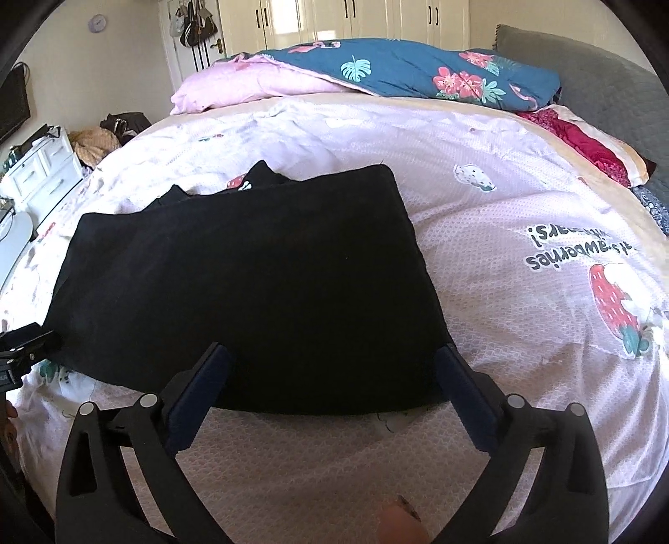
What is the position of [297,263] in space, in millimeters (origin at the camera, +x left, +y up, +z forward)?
(24, 8, 172)

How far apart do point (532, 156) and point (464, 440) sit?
0.468 metres

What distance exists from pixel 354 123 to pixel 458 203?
0.279m

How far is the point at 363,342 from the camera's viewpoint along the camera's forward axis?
0.435ft

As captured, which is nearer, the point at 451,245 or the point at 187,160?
the point at 451,245

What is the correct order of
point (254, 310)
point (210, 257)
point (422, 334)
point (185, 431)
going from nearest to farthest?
point (185, 431)
point (422, 334)
point (254, 310)
point (210, 257)

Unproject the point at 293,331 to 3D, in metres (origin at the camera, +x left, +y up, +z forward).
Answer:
(0.022, -0.032, 0.141)

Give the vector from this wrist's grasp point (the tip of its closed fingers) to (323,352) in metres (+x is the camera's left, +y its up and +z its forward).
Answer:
(0.006, -0.004, 0.002)

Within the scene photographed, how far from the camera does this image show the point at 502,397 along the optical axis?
6.5cm

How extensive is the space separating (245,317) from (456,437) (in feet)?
0.451

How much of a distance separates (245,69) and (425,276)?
1.186 meters

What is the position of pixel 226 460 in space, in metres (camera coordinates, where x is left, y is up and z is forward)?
(0.057, -0.099, 0.102)

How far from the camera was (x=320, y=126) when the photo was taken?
0.416 metres

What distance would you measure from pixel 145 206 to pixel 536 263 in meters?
0.492

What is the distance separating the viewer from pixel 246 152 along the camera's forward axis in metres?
0.367

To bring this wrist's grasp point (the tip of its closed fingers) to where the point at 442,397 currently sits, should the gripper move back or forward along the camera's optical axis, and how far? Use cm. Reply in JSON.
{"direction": "back", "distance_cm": 1.9}

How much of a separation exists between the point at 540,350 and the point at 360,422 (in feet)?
0.423

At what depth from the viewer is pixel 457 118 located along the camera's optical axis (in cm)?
45.4

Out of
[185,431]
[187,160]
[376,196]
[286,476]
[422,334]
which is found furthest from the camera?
[187,160]

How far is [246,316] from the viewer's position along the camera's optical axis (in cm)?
15.0

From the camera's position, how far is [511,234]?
0.679ft

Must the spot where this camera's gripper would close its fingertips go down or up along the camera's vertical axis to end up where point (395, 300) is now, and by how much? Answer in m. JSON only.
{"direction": "up", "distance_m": 0.022}

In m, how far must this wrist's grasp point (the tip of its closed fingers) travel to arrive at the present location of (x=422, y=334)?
0.048

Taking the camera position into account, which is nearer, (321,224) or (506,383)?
(506,383)

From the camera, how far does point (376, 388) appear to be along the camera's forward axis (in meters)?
0.117

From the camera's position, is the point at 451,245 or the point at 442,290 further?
the point at 451,245

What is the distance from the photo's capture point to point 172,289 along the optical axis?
0.557 feet
